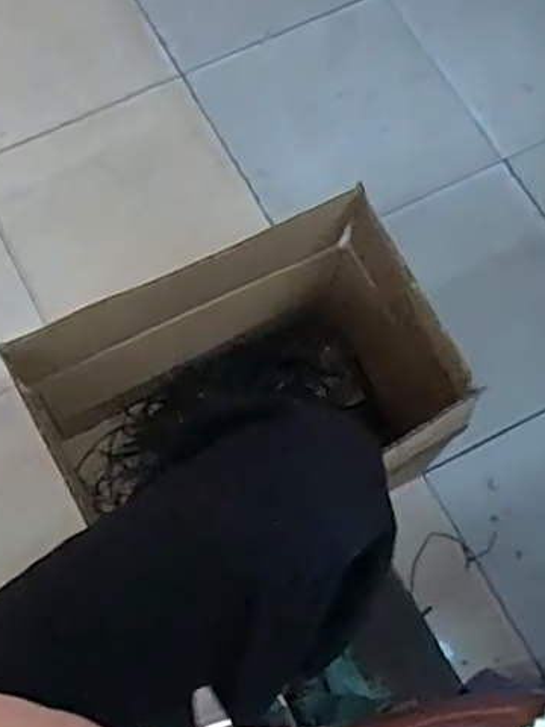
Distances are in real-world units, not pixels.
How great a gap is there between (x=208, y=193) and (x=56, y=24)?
16.94 inches

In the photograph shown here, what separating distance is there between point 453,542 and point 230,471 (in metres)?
0.83

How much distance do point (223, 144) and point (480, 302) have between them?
0.50 metres

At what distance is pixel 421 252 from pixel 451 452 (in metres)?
0.35

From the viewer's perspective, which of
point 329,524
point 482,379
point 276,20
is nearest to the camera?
point 329,524

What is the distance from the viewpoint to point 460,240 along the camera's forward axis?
1419 mm

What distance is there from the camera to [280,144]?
1471 millimetres

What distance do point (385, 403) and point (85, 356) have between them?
1.223 ft

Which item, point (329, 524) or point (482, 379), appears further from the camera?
point (482, 379)

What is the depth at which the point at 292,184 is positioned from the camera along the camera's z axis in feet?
4.74

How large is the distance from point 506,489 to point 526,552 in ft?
0.31

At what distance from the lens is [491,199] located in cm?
143.2

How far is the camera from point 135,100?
147.6 cm

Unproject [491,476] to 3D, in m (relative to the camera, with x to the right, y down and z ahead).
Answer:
(0.323, 0.171, 1.261)

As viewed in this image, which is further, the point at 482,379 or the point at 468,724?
the point at 482,379

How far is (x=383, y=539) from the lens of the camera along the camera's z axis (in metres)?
0.43

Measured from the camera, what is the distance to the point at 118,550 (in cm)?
44.7

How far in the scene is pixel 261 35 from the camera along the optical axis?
1.53m

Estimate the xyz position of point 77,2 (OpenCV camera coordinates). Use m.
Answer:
(-0.353, -0.644, 1.549)

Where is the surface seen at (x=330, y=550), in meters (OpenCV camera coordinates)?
(0.029, 0.097, 0.428)

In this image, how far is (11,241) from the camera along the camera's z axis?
1386mm

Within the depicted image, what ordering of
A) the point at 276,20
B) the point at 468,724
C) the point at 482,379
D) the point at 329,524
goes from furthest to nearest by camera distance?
the point at 276,20
the point at 482,379
the point at 329,524
the point at 468,724
